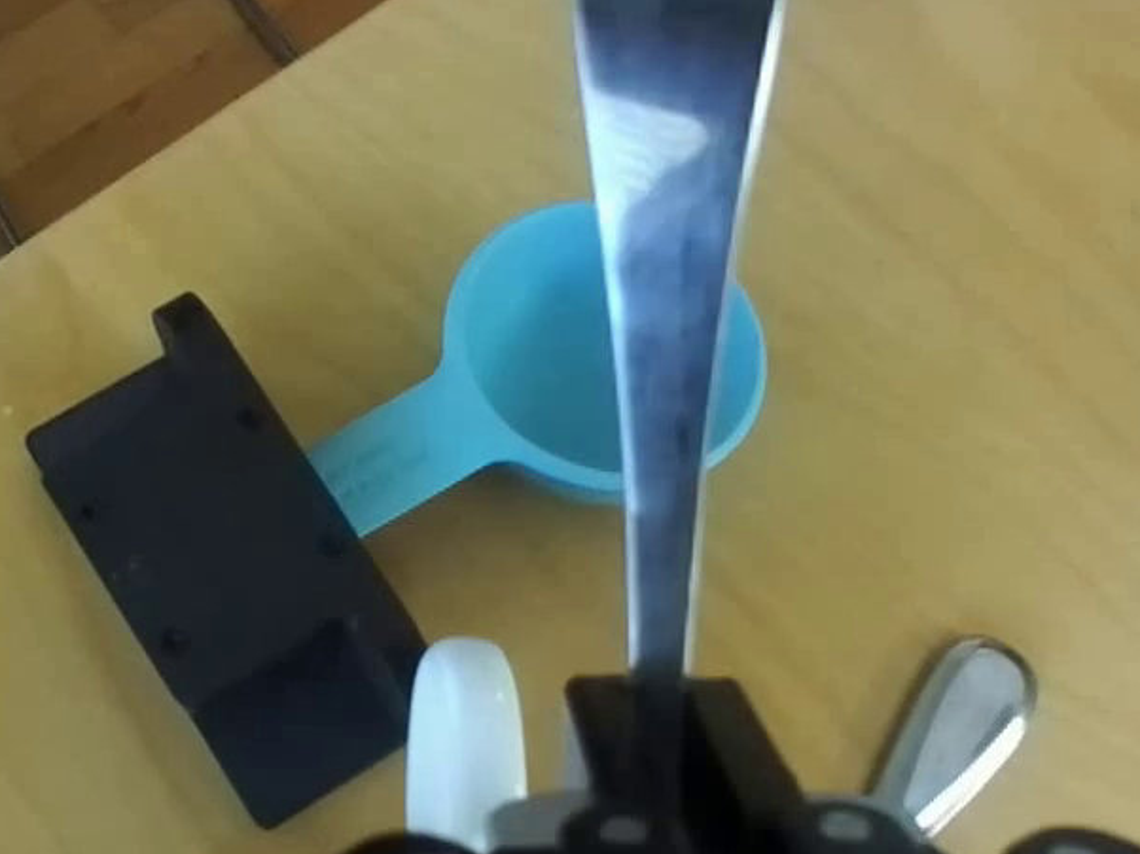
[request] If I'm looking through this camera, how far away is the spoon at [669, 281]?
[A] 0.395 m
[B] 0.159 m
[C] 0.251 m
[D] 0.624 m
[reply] [B] 0.159 m
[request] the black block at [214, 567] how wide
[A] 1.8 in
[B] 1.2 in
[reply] [A] 1.8 in
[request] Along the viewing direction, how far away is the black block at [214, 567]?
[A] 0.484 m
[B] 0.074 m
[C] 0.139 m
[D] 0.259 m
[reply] [D] 0.259 m
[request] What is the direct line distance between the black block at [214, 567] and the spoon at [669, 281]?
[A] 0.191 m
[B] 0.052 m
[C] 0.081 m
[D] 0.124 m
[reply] [D] 0.124 m
